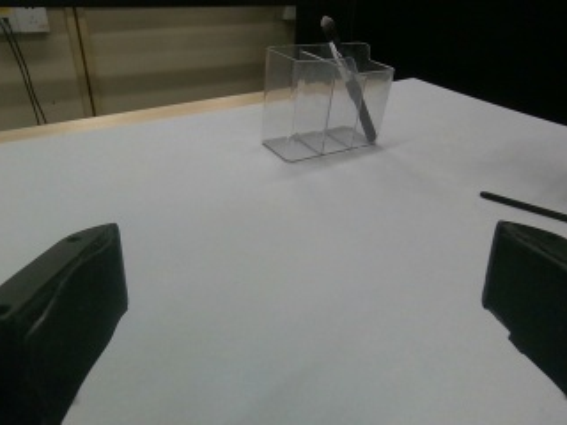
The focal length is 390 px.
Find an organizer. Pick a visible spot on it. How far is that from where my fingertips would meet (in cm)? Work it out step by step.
Where the fingertips would meet: at (299, 238), depth ≈ 11.4 cm
Organizer: at (326, 92), depth ≈ 36.6 cm
Forward = object depth - fingertip depth = 36.6 - 11.4 = 25.2 cm
Right of the fingertips ≈ 4.8 cm
Down from the fingertips ≈ -12.2 cm
Distance = √(forward² + right² + down²) = √(25.2² + 4.8² + (-12.2)²) = 28.4 cm
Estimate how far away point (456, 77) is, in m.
1.12
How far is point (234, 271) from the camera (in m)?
0.26
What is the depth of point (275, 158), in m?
0.40
